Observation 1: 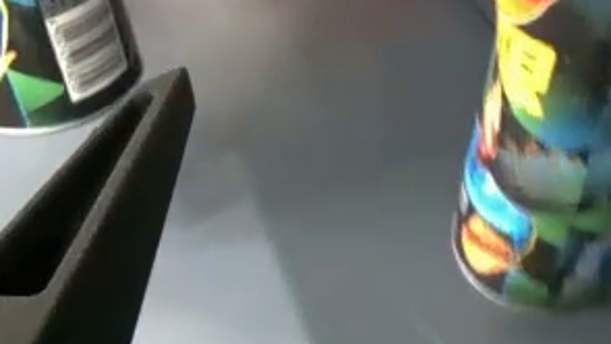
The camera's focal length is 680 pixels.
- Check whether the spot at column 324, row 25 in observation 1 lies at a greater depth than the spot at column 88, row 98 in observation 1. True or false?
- True
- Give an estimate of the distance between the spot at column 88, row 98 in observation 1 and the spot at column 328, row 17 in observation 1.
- Approximately 18.1 cm
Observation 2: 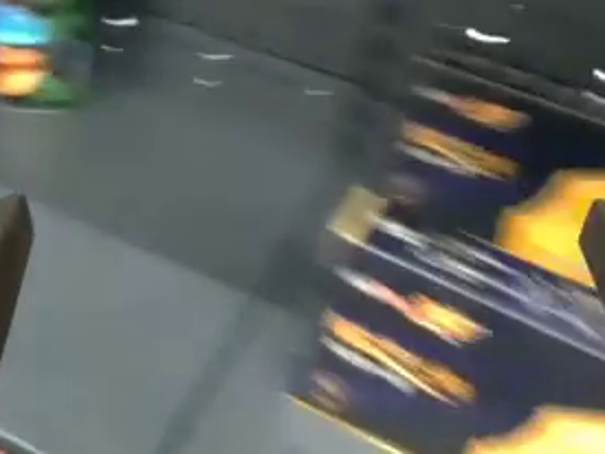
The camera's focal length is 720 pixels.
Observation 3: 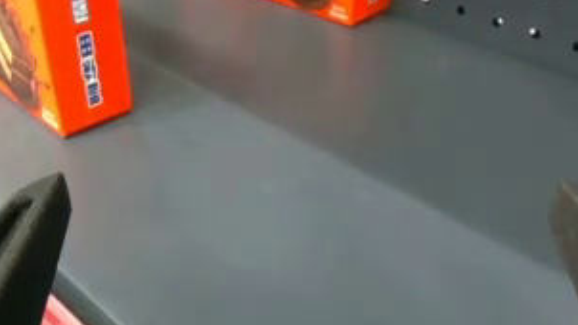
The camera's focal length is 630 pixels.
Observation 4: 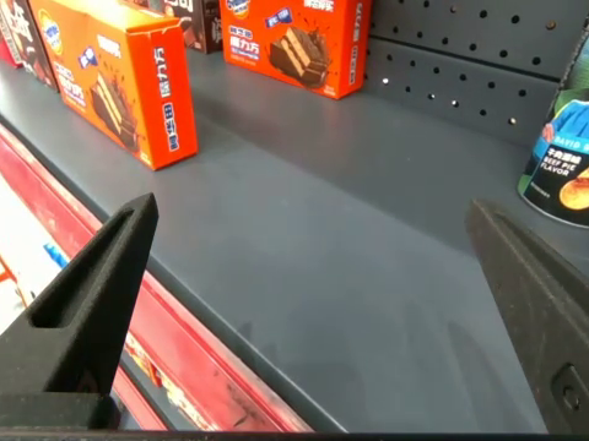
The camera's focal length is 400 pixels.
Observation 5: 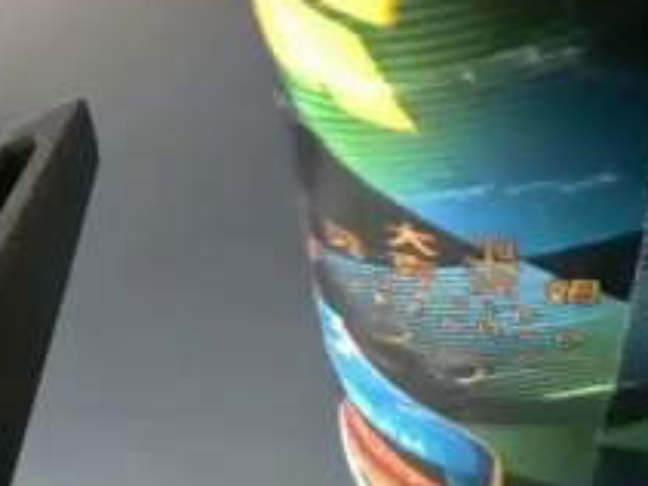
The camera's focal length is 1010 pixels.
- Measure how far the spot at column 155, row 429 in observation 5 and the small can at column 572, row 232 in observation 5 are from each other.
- Approximately 12.4 cm
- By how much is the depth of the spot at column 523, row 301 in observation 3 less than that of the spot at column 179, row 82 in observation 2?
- 27.9 cm
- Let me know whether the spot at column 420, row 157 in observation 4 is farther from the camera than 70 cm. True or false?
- False
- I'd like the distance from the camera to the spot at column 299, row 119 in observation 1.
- Approximately 34.0 cm
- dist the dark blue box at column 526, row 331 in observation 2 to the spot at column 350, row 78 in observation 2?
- Approximately 23.8 cm
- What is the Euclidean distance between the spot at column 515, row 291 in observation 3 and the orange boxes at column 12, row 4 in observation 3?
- Approximately 23.5 cm
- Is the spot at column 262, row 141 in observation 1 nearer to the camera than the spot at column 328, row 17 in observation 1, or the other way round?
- The spot at column 262, row 141 in observation 1
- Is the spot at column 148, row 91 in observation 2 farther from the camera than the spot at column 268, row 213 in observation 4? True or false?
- True
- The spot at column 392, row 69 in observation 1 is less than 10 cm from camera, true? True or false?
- False
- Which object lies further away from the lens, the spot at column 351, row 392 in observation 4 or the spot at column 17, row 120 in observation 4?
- The spot at column 17, row 120 in observation 4
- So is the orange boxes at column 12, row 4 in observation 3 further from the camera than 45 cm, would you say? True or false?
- False
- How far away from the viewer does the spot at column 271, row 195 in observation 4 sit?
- Approximately 26.6 cm
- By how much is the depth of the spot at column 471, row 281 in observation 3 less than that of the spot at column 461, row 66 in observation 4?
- 11.8 cm
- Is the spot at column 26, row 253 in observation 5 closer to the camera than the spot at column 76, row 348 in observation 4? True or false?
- False
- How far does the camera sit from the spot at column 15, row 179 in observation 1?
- Approximately 34.0 cm
